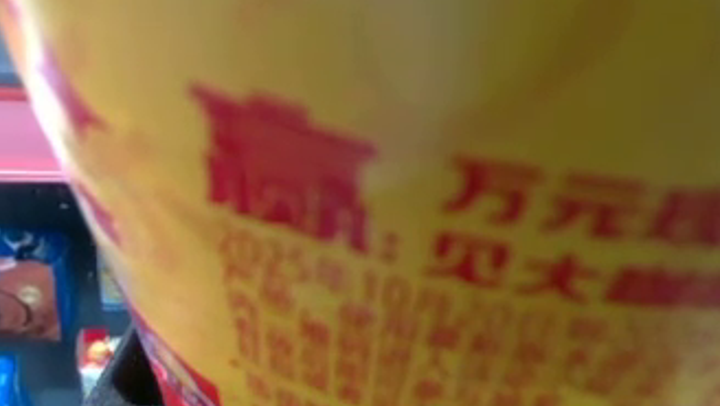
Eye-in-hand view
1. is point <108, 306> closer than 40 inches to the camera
Yes
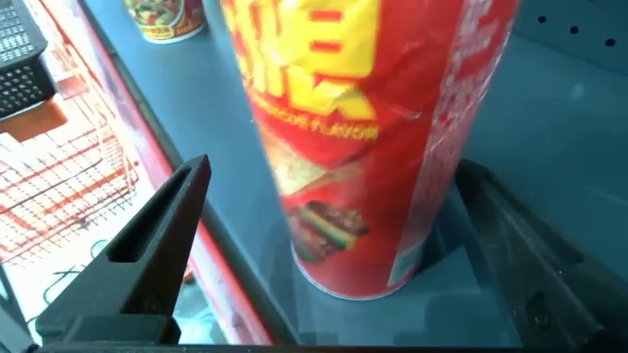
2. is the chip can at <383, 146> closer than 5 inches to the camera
Yes
